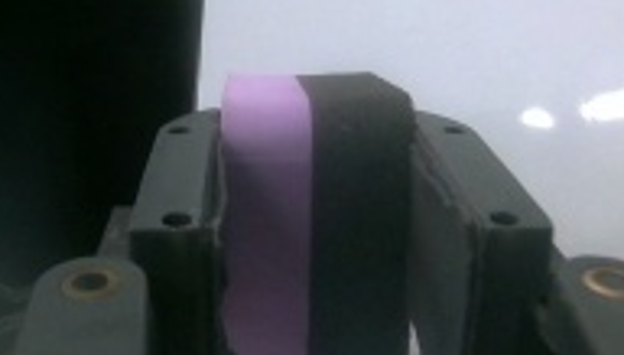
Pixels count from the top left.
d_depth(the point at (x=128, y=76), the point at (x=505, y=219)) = 53.8 in
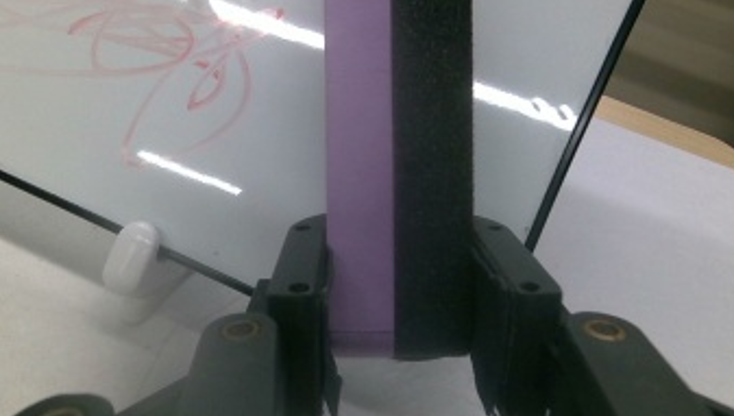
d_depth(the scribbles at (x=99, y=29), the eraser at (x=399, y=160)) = 2.8 in
